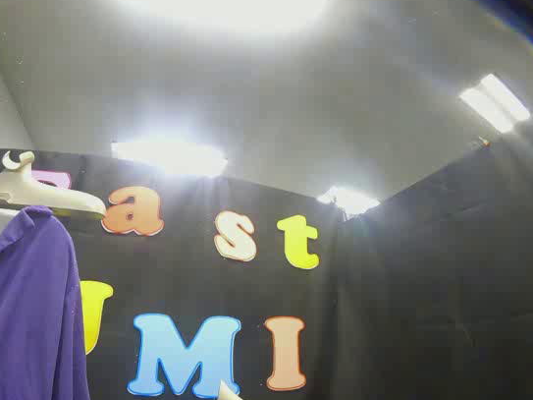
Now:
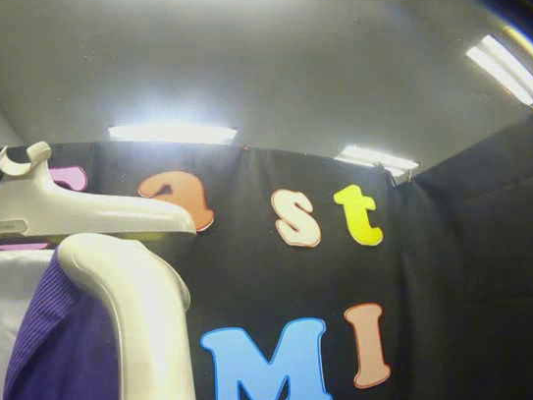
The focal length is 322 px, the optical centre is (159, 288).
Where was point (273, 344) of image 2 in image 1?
[193, 333]
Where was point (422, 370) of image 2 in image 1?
[340, 387]
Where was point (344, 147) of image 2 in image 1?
[329, 189]
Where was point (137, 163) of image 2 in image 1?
[114, 176]
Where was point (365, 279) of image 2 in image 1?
[295, 297]
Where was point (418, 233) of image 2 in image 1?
[355, 263]
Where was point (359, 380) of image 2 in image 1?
[272, 382]
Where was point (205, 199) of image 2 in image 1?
[159, 210]
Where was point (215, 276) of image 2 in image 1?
[156, 274]
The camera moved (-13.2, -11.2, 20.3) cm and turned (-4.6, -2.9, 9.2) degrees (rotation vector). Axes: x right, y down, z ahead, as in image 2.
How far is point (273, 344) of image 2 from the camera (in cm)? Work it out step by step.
In image 1: (193, 333)
Lens distortion: too large to triangulate
Depth ≈ 83.2 cm
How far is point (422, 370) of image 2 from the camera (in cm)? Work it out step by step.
In image 1: (340, 387)
Lens distortion: too large to triangulate
Depth ≈ 78.6 cm
